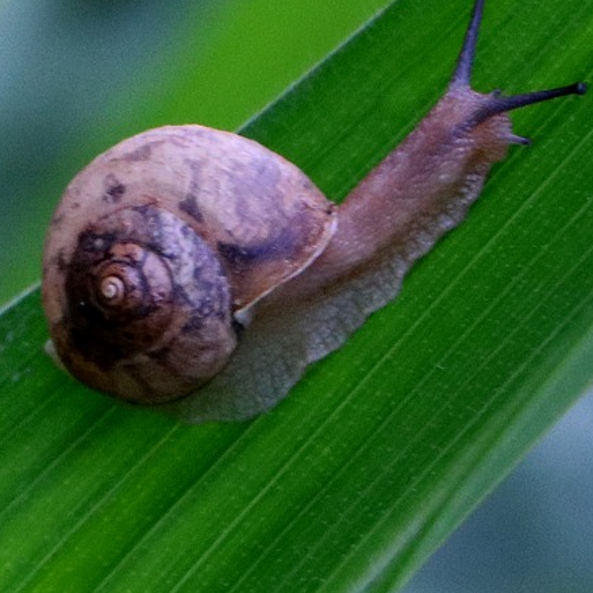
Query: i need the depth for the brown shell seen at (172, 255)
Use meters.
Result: 0.128 metres
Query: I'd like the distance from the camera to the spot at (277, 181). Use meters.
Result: 0.119 metres
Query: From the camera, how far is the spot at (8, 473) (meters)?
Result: 0.109 metres
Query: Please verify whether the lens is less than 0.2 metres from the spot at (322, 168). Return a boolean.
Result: true
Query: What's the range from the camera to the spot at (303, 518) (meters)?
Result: 0.104 metres
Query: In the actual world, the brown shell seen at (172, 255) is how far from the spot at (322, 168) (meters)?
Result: 0.015 metres
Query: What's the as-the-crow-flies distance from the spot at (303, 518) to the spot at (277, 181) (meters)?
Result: 0.022 metres
